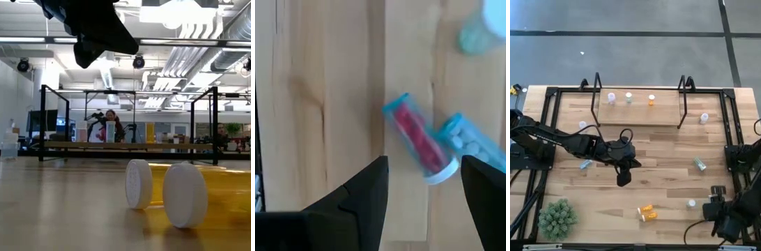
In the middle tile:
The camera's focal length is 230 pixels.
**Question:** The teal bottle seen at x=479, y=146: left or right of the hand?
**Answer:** The answer is right.

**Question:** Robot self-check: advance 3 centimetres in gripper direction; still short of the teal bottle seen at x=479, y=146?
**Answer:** yes

